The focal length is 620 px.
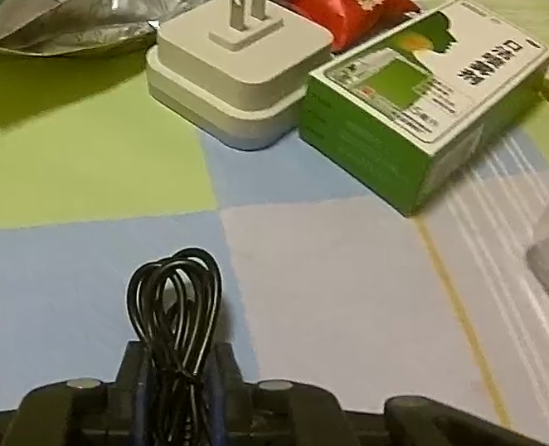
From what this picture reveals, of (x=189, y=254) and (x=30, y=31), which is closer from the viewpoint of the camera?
(x=189, y=254)

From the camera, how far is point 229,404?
0.344 feet

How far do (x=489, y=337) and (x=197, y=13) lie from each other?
16.5 centimetres

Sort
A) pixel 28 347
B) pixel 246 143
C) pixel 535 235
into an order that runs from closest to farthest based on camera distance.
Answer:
pixel 28 347 < pixel 535 235 < pixel 246 143

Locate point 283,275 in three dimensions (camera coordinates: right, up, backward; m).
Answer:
(0.003, -0.017, -0.197)

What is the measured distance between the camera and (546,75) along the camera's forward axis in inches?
10.67

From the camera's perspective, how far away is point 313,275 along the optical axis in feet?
0.65

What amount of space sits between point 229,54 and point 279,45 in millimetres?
21

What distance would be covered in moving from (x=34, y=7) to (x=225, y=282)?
12.7 cm

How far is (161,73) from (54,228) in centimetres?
7.5

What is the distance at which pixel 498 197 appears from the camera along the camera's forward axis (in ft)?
0.76

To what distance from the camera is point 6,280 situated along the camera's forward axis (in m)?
0.18

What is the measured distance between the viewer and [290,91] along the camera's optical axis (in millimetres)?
231

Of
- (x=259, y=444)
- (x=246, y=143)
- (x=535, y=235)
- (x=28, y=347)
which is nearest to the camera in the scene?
(x=259, y=444)

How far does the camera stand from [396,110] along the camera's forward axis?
20.8cm

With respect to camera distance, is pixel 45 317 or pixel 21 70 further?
pixel 21 70

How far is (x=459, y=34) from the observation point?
249mm

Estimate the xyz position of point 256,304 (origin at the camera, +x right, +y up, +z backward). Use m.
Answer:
(-0.005, -0.025, -0.189)

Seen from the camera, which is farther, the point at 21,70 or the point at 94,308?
the point at 21,70

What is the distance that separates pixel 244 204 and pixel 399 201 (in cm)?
5.5

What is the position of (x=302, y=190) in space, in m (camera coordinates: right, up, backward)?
(0.010, 0.012, -0.222)

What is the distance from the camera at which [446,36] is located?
247 millimetres
